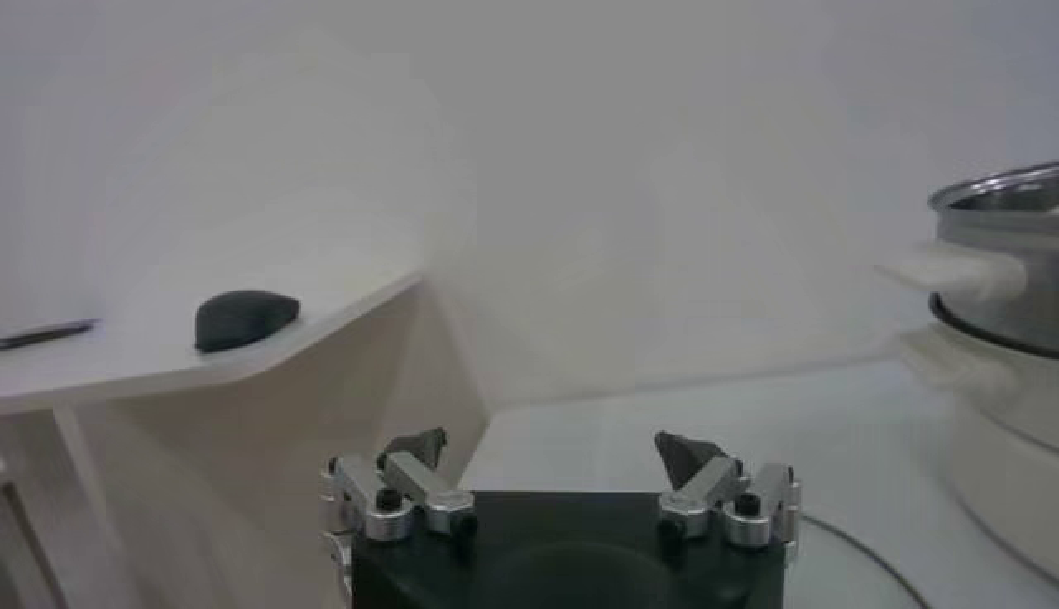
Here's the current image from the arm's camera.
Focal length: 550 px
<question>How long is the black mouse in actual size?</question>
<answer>around 9 centimetres</answer>
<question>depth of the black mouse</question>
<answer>around 44 centimetres</answer>
